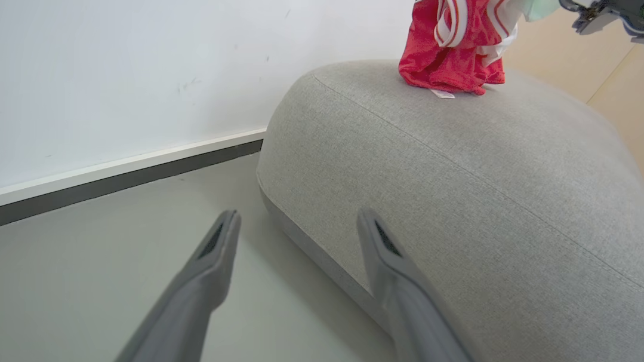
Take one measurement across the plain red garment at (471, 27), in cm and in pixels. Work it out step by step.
Actual span ≈ 12.8 cm
Edge pixels: (413, 10), (510, 39)
Span in the image = sqrt((510 - 413)^2 + (39 - 10)^2) = 101 px
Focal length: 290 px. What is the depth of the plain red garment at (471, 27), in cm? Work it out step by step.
Depth = focal length * actual span / span in the image = 290 * 12.8 / 101 = 36.8 cm
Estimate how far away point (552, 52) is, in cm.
101.6
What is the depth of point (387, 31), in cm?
86.4
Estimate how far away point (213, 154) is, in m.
0.695
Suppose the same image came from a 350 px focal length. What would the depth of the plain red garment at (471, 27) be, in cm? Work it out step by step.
Depth = focal length * actual span / span in the image = 350 * 12.8 / 101 = 44.4 cm
